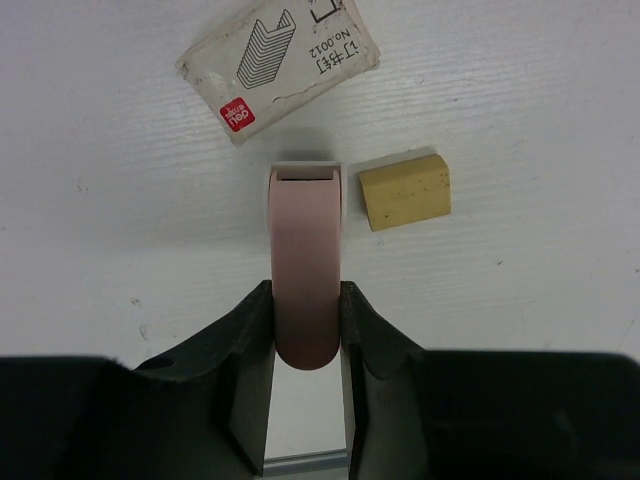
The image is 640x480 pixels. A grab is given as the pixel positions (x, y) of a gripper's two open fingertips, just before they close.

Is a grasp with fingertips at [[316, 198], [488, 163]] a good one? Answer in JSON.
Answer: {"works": true}

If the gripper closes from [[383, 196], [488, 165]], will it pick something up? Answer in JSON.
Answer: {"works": false, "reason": "finger_hits_object"}

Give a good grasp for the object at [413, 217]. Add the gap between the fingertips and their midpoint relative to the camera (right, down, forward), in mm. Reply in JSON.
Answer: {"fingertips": [[396, 135], [407, 232]], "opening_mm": 44, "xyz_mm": [31, -22, 154]}

